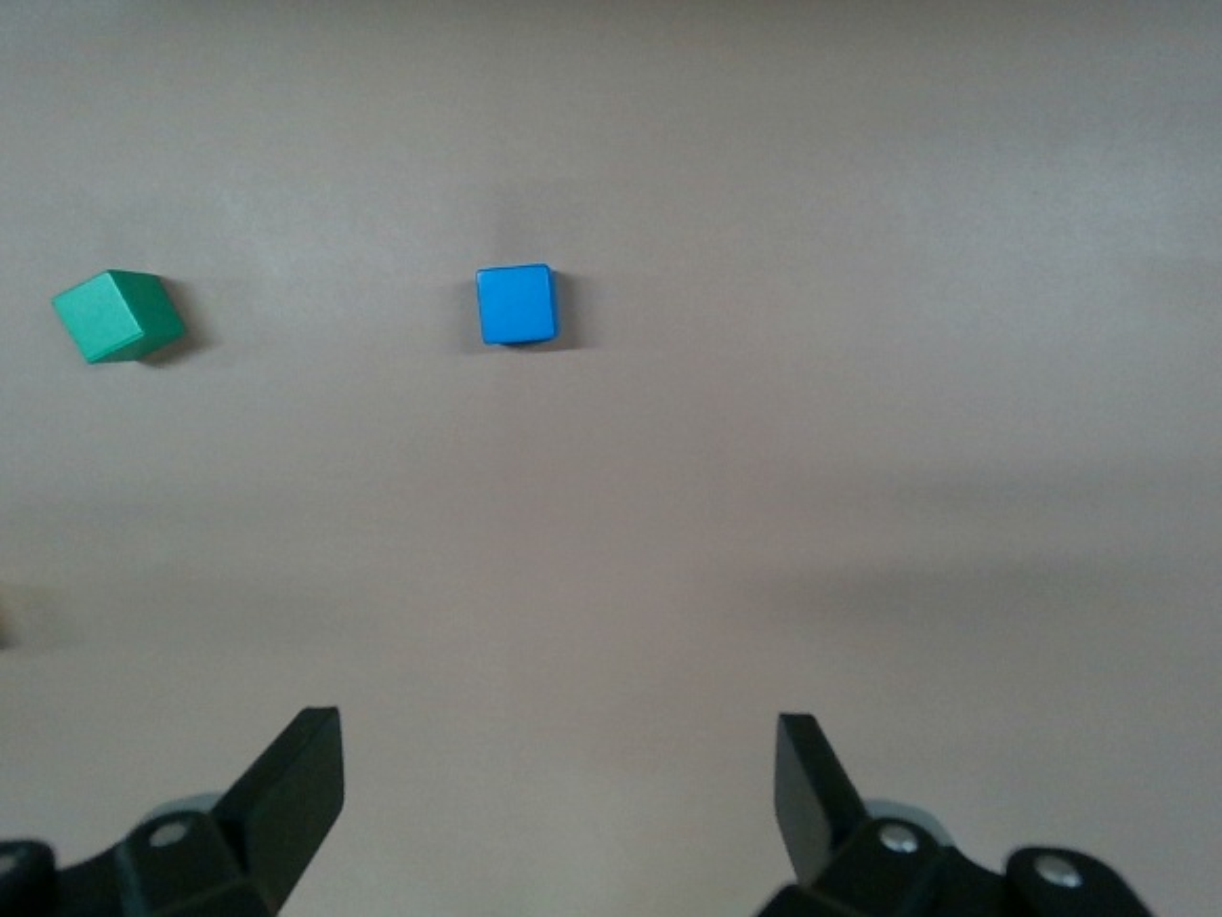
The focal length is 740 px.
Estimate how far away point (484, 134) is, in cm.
52.4
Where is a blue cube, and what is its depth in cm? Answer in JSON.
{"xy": [516, 295], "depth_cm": 49.0}
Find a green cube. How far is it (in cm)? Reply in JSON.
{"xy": [121, 316], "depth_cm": 50.0}
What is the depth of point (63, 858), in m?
0.639
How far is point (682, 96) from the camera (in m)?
0.517
